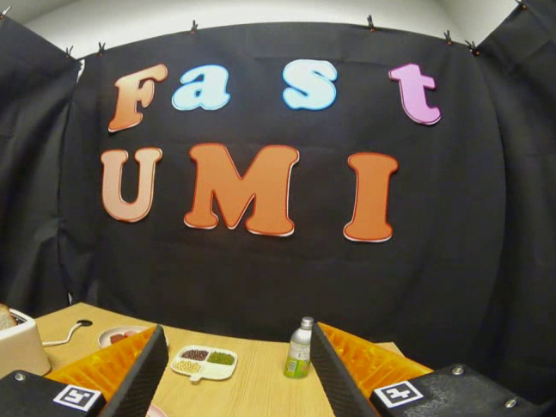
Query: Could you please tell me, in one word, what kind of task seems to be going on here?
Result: Manipulation
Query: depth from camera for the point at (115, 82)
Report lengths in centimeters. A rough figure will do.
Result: About 104 cm.
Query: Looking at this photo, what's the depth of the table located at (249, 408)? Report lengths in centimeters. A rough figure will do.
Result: About 43 cm from the camera.
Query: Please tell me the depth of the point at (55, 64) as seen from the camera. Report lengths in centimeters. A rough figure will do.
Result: Its depth is about 93 cm.
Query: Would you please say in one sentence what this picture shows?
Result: A gripper with two orange-padded fingers faces a wooden table with a few items on it, in front of a black curtain with colorful letters.
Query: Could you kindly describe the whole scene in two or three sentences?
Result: A black curtain hangs behind a light wooden table, with large letters on it spelling "Fast UMI" in orange, blue, pink and peach. On the table are a white divided dish holding small colored pieces, a bottle with a green and white label, a plate, a spoon-like utensil and part of a white container. Two dark gripper fingers with orange inner surfaces and black-and-white square markers reach in from the bottom corners.
